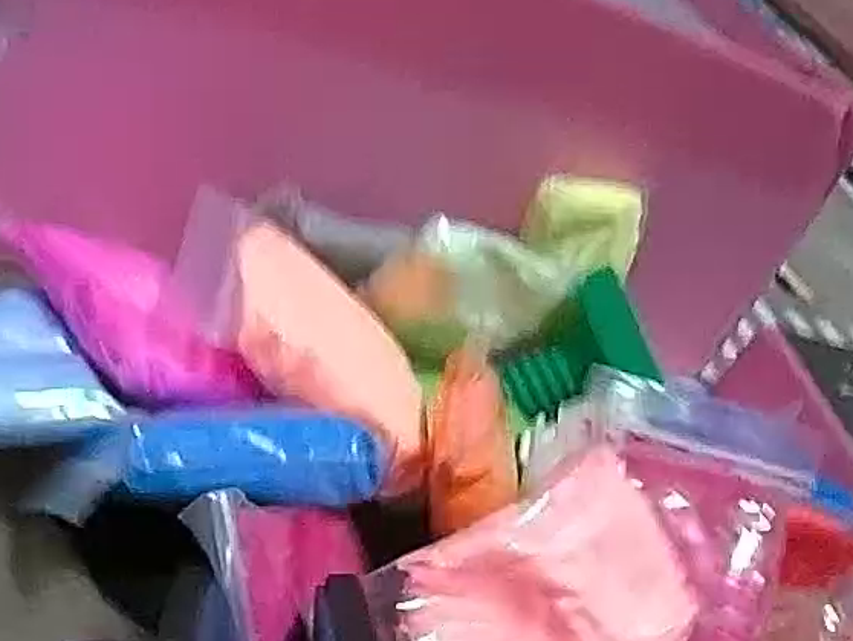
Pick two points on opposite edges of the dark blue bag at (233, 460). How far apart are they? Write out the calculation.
Real size ≈ 5.6 cm
Edge pixels: (55, 470), (388, 453)
Size in the image = √((388 − 55)² + (470 − 453)²) = 333 px
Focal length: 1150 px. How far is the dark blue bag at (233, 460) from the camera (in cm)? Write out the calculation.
Distance = focal length × real size / size in the image = 1150 × 5.6 / 333 = 19.3 cm
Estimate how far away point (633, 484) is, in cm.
19.1
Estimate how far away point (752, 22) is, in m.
0.356
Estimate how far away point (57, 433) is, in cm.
19.4
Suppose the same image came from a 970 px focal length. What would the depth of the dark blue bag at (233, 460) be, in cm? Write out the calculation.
Distance = focal length × real size / size in the image = 970 × 5.6 / 333 = 16.3 cm
